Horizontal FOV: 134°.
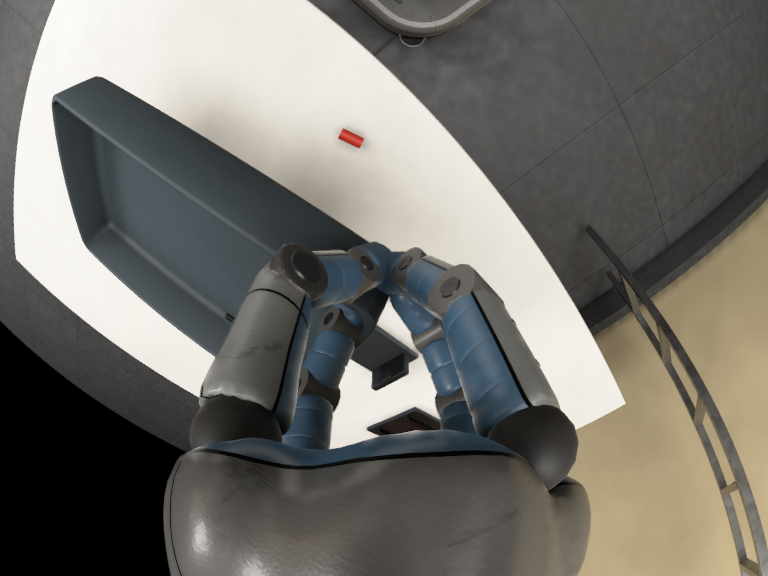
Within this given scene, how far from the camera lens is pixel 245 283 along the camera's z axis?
0.185 m

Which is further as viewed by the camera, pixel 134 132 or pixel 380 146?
pixel 380 146

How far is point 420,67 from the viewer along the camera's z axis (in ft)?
2.553

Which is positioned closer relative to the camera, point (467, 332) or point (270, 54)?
point (467, 332)

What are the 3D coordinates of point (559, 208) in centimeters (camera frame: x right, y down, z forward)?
(63.4, -28.7, 104.2)

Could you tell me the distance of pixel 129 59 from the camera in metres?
0.189

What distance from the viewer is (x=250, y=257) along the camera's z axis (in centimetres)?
16.6

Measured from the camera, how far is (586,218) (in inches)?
41.67

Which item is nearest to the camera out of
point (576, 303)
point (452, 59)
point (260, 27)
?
point (260, 27)

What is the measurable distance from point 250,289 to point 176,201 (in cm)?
13.5

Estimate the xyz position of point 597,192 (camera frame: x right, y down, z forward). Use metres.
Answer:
(0.782, -0.350, 0.987)

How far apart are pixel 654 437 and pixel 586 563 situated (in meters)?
0.536

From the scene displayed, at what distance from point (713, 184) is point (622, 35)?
83.5 centimetres

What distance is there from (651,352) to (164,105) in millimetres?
1622

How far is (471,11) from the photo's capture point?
19.73 inches

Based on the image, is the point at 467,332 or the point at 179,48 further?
the point at 179,48

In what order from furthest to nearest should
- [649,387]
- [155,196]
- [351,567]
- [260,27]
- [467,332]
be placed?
[649,387] > [260,27] > [155,196] > [467,332] > [351,567]

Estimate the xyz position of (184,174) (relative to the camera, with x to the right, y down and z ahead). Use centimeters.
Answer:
(-7.8, -4.4, 10.6)

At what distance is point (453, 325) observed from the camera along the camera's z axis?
6.9 centimetres

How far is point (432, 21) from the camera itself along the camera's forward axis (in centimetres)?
52.0

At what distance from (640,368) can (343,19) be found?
64.54 inches

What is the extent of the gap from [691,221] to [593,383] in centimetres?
124.4

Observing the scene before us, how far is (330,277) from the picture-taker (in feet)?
0.272
